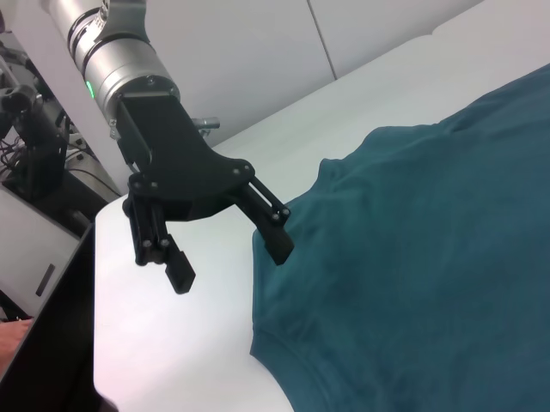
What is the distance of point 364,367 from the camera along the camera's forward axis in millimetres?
357

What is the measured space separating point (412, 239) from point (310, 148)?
26.3cm

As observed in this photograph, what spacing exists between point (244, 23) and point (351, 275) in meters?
0.490

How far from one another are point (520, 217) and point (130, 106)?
11.93 inches

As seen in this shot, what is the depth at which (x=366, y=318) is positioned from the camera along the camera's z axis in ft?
1.281

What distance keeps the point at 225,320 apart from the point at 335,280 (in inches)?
4.29

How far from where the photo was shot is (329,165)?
586 mm

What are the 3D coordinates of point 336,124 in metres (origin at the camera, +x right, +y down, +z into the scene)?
(0.075, -0.113, 0.696)

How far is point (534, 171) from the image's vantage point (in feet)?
1.469

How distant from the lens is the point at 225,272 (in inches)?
20.76

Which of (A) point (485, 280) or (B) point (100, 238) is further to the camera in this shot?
(B) point (100, 238)

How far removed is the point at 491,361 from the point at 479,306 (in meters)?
0.046

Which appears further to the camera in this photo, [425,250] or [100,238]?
[100,238]

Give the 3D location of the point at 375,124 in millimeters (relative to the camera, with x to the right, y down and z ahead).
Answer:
(118, -105, 648)

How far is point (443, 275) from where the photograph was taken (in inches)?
15.53

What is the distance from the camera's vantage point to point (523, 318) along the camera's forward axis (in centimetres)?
33.7

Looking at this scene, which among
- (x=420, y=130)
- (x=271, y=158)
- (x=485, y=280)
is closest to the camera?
(x=485, y=280)

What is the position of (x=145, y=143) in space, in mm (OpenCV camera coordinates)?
(-83, -40, 322)

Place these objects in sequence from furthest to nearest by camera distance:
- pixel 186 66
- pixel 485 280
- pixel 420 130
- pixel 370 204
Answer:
1. pixel 186 66
2. pixel 420 130
3. pixel 370 204
4. pixel 485 280

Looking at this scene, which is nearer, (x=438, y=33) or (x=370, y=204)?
(x=370, y=204)

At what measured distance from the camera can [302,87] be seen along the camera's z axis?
842 millimetres

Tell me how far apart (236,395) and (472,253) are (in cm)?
20.9

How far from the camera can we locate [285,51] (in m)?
0.810
